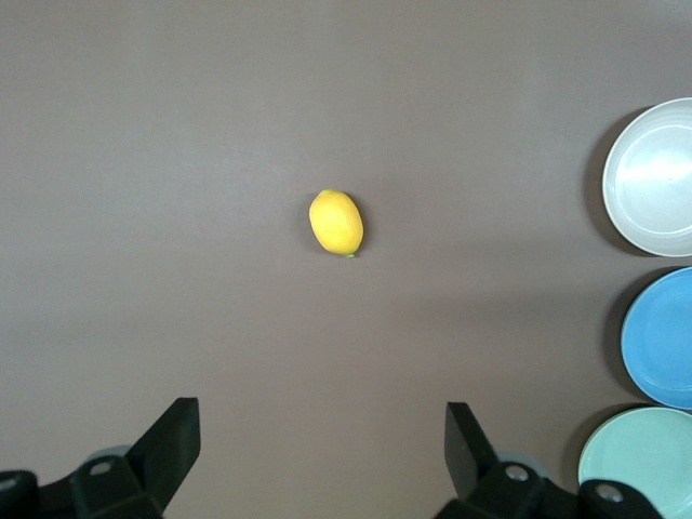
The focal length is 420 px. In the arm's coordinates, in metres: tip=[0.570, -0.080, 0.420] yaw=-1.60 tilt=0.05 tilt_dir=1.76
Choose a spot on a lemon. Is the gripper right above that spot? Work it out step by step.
Lemon: pixel (335, 216)
Where the gripper would land: (356, 279)
Gap right in the picture ≈ -0.023 m
Gap up in the picture ≈ 0.085 m
Picture right, in the arm's axes = (cos(yaw), sin(yaw)) = (cos(-1.60), sin(-1.60)) = (-0.029, -1.000)
Picture up, in the arm's axes = (-sin(yaw), cos(yaw)) = (1.000, -0.029)
Move = gap right * picture right + gap up * picture up = -0.023 * (-0.029, -1.000) + 0.085 * (1.000, -0.029) = (0.086, 0.021) m
Goal = tip + move = (0.570, -0.080) + (0.086, 0.021) = (0.656, -0.059) m
Distance to move = sqrt(0.086^2 + 0.021^2) = 0.089 m
Lined up (within 0.02 m)? 0.089 >= 0.02, so no
